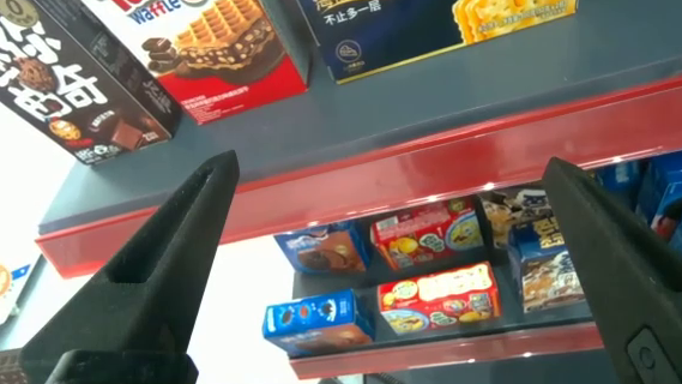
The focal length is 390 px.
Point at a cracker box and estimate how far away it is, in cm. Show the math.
Pixel: (444, 299)
Edges: (381, 313), (496, 288)
Size in pixels = sqrt((496 - 381)**2 + (313 - 288)**2) = 118 px
True size ~ 14.4 cm
Depth = focal length * true size / size in pixels = 390 * 14.4 / 118 = 47.6 cm
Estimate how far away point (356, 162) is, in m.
0.223
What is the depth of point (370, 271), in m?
0.618
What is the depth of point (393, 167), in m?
0.221
